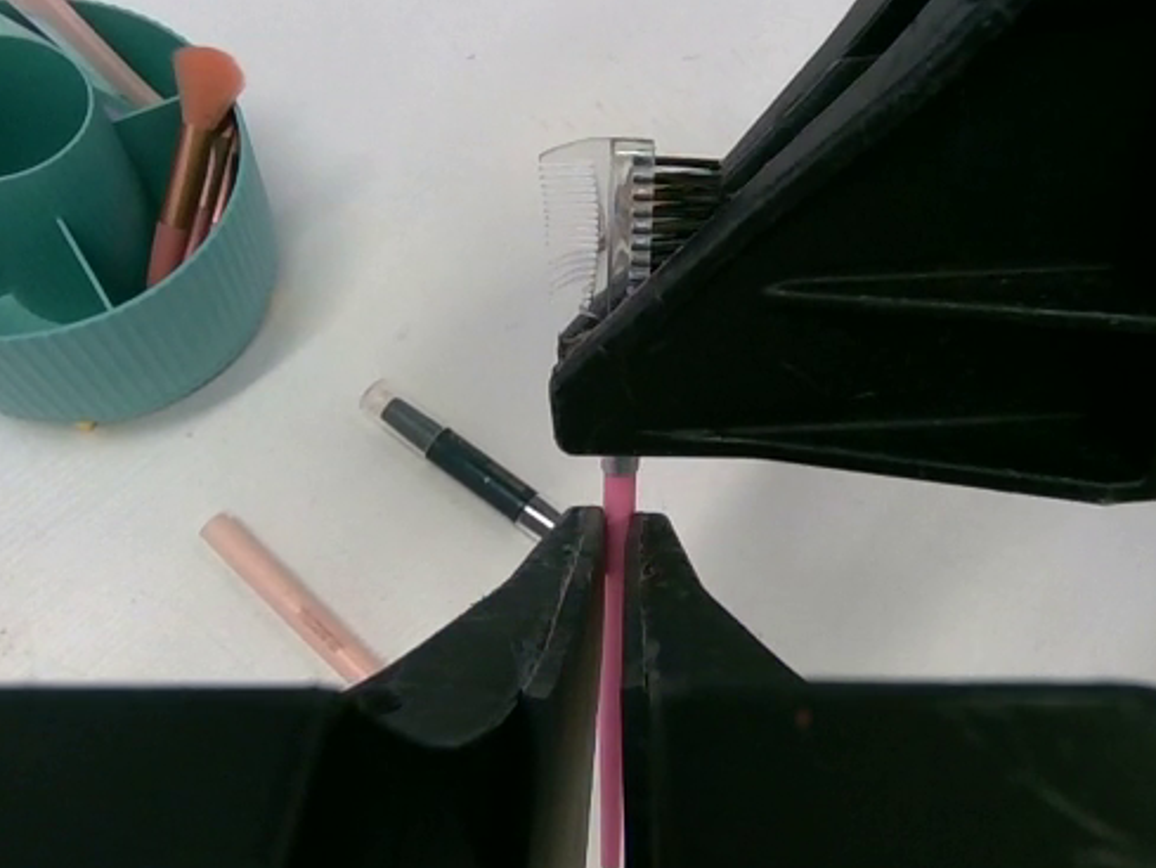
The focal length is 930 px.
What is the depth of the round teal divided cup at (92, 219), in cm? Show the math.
True span ≈ 12.7 cm
Edges: (92, 76), (92, 422)
Span in the image = 422 - 76 = 346 px
Depth = focal length · true span / span in the image = 930 · 12.7 / 346 = 34.1 cm
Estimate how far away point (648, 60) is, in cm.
51.3
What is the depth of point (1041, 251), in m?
0.110
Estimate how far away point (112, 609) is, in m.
0.354
